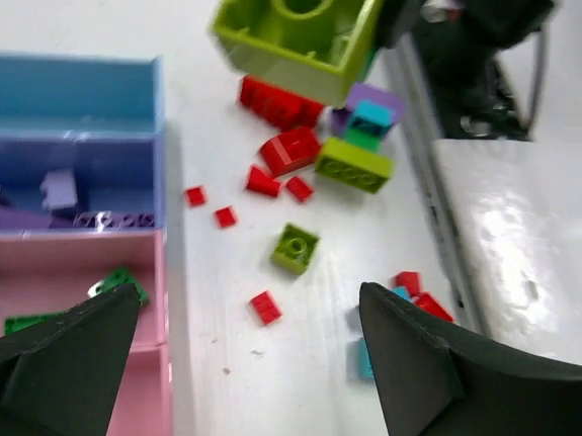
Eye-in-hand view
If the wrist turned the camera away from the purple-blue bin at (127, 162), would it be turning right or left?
right
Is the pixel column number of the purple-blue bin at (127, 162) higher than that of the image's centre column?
no
